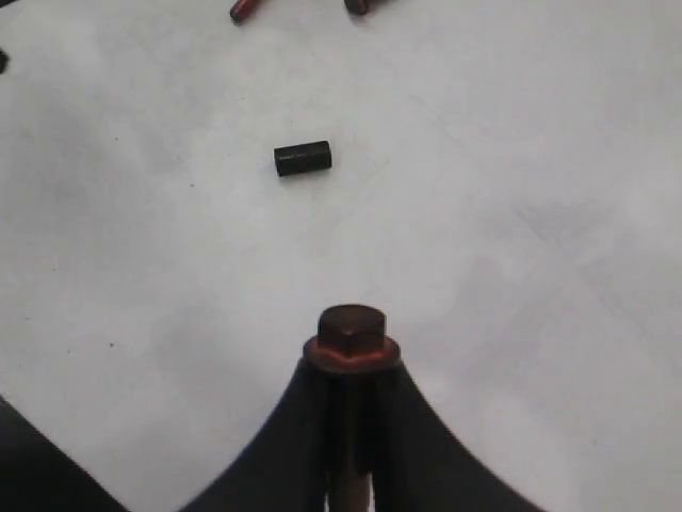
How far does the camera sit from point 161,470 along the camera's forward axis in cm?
30.9

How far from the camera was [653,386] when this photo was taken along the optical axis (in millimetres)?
366

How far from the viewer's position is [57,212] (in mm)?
304

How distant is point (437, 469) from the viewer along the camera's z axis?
0.073 metres

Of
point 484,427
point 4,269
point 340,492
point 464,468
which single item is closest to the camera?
point 464,468

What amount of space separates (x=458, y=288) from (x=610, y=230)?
0.378 ft

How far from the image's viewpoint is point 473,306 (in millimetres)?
345

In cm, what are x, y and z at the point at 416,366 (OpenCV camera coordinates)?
(4.4, 8.4, 33.7)

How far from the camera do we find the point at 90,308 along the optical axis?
305 millimetres

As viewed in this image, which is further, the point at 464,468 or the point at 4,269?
the point at 4,269

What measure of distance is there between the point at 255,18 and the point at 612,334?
1.027 ft

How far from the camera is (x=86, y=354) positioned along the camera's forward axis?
304mm

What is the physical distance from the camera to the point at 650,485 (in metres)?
0.363

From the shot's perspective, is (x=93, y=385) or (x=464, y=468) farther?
(x=93, y=385)

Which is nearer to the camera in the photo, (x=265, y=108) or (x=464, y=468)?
(x=464, y=468)

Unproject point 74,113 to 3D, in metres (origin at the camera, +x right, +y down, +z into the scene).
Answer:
(-0.159, -0.070, 0.308)

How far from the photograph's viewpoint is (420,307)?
339 mm

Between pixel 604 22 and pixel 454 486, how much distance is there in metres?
0.385

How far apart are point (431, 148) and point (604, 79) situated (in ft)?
0.443

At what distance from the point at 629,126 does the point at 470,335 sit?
0.183 metres

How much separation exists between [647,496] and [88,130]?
43.3 centimetres

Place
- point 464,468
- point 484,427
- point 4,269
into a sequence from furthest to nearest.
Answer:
point 484,427 → point 4,269 → point 464,468

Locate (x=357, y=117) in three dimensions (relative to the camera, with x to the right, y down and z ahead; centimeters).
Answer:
(0.6, -7.5, 33.6)
